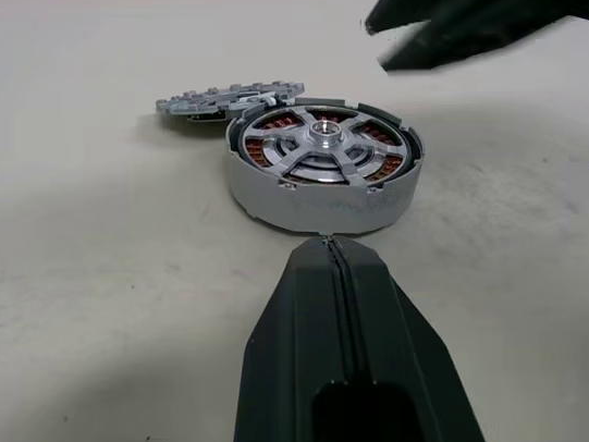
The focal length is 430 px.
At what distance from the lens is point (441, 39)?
0.136 m

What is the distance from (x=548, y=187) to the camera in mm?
230

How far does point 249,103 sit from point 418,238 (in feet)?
0.353

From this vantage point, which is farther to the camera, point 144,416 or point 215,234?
point 215,234

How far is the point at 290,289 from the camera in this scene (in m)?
0.073

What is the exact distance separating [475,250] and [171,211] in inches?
5.34

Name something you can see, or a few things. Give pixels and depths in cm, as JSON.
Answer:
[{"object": "lid", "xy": [229, 101], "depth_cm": 23.3}, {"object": "motor housing", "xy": [320, 203], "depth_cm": 17.5}, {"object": "spoked rotor", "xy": [322, 145], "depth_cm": 19.6}]

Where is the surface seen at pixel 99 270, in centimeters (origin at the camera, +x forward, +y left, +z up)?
(16.2, 7.4, -1.9)

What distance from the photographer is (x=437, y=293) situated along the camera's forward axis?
6.55 inches

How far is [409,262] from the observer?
0.590ft

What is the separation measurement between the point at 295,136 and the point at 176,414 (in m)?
0.128

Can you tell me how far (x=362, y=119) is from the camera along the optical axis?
0.709ft

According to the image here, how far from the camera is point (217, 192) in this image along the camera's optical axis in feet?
0.689

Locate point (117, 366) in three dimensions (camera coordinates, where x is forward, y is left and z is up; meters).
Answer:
(0.130, 0.054, -0.044)

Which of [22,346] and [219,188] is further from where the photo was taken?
[219,188]

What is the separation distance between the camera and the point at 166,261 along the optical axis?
0.168 metres

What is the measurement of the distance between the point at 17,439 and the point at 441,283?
0.481ft

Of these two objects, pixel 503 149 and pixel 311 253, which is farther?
pixel 503 149
